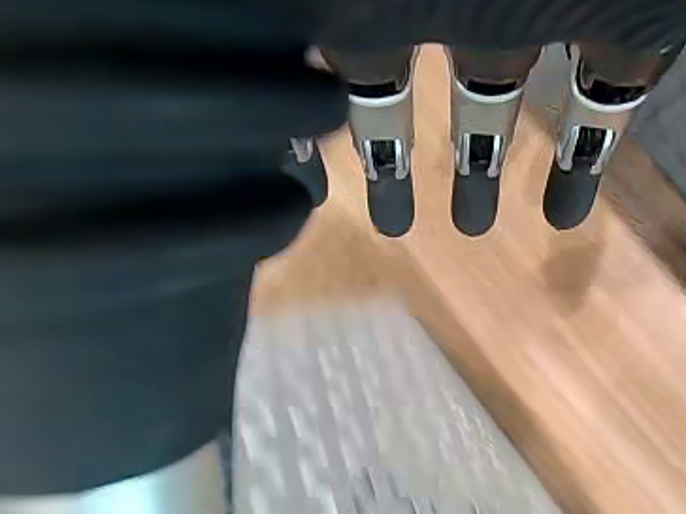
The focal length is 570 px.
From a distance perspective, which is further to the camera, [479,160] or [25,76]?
[479,160]

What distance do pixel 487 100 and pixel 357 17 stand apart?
79mm

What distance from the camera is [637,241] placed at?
0.183m

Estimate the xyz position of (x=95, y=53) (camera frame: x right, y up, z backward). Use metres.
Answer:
(-0.018, 0.015, -0.049)

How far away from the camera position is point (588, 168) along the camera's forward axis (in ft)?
0.466

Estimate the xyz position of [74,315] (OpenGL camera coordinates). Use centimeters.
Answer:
(-2.3, -0.5, -5.4)

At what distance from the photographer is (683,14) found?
7.4 centimetres

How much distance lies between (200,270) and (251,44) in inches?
0.83

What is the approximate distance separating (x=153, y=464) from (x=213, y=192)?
1.24 inches

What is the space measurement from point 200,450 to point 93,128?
0.125ft

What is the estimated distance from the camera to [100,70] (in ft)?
0.158

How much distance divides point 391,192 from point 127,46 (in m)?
0.117

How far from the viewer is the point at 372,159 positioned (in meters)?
0.155

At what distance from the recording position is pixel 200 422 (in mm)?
67

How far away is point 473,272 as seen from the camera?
21.0cm

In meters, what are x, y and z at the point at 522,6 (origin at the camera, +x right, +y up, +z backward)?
(0.021, 0.029, -0.068)

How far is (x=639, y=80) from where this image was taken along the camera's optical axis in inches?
4.44

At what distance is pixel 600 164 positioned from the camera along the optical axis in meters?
0.142

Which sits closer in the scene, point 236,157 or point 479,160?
point 236,157

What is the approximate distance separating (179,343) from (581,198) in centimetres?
12.2

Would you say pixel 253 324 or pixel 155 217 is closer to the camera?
pixel 155 217
